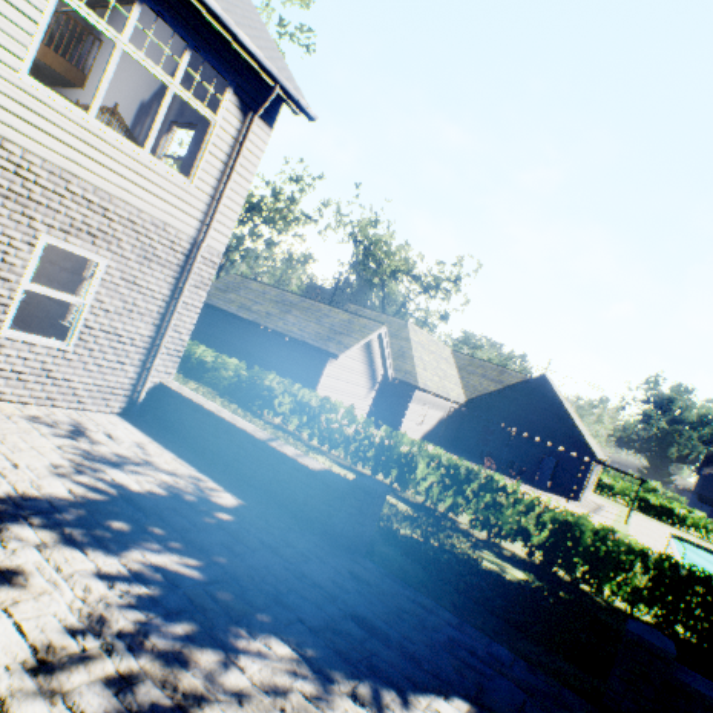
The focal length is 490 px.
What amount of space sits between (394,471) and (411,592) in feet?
35.0

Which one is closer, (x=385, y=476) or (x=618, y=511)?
(x=385, y=476)

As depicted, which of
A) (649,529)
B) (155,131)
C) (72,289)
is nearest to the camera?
(155,131)

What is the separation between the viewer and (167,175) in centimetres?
839

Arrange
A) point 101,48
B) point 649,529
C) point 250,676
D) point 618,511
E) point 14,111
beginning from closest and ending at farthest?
point 250,676 < point 14,111 < point 101,48 < point 649,529 < point 618,511

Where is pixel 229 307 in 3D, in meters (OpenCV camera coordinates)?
(-6.77, -2.62, 26.33)

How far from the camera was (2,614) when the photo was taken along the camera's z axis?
3436mm

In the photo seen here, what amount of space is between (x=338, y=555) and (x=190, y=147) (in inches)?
352

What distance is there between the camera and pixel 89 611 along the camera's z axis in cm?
379

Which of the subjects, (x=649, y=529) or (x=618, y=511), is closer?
(x=649, y=529)

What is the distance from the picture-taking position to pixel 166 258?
8.84m

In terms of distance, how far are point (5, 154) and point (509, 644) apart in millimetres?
9057

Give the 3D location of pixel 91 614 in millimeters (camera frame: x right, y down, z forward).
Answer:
(-2004, 1950, 3761)

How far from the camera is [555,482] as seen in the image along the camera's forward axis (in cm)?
3487

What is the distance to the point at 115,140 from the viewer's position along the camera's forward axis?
7563 mm

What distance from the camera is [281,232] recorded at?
41.4 metres

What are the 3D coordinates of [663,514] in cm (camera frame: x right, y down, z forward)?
(2941, 1513, 4641)

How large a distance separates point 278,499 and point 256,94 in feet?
24.1

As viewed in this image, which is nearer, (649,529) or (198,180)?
(198,180)

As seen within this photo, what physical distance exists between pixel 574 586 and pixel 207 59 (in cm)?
1492

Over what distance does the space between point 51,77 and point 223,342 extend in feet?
46.4

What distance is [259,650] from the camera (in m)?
4.08

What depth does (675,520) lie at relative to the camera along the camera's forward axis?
46.6m
